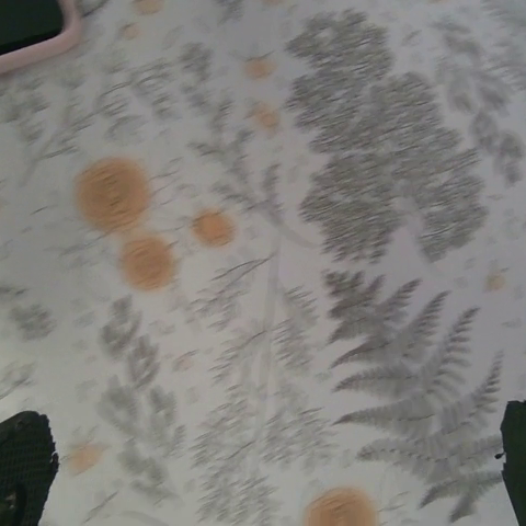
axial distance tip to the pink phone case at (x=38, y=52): 0.191 metres
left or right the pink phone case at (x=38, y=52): Left
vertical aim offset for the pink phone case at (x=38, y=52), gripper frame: 0.069 metres up
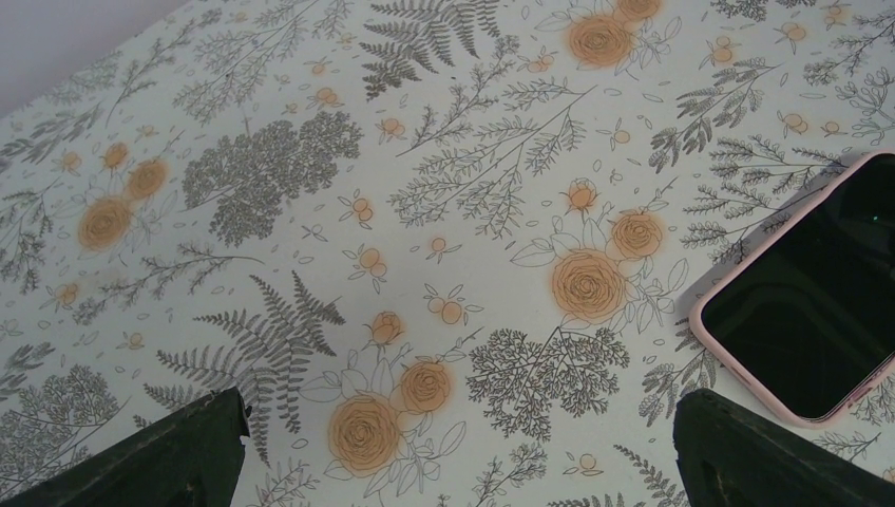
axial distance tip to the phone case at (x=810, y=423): 0.086 metres
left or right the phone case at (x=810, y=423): Right
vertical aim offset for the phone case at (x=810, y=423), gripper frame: 0.087 metres down
